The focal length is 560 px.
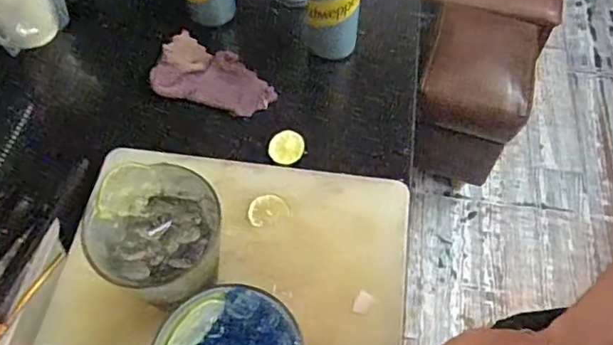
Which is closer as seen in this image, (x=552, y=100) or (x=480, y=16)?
(x=480, y=16)

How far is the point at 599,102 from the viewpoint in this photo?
1673 mm

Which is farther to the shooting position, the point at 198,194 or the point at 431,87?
the point at 431,87

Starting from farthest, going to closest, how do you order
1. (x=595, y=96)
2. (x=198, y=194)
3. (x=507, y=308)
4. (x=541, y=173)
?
1. (x=595, y=96)
2. (x=541, y=173)
3. (x=507, y=308)
4. (x=198, y=194)

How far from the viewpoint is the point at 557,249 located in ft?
4.599

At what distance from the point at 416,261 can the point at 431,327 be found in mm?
165

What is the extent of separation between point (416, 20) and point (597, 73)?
33.29 inches

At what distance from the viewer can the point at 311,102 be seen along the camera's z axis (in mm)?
1162

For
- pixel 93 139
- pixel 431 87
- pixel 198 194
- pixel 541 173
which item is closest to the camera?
pixel 198 194

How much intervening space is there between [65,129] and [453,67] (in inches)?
29.29

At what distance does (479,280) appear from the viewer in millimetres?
1371

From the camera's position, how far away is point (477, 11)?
3.993 ft

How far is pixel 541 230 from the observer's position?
143.1 cm

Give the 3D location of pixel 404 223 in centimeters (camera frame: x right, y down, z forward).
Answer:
(9.3, 4.8, 52.9)

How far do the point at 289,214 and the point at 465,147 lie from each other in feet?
2.594

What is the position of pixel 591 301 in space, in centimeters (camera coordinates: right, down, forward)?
(20.3, 9.1, 39.2)

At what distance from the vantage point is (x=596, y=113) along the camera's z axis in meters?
1.655

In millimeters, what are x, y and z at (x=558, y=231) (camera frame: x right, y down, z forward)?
(653, 153, 1426)

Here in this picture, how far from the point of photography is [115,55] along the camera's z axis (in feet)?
2.385

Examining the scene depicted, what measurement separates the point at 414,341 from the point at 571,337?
94.1 cm

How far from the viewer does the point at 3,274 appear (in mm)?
478

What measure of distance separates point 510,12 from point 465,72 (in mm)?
254

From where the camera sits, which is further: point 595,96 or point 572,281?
point 595,96
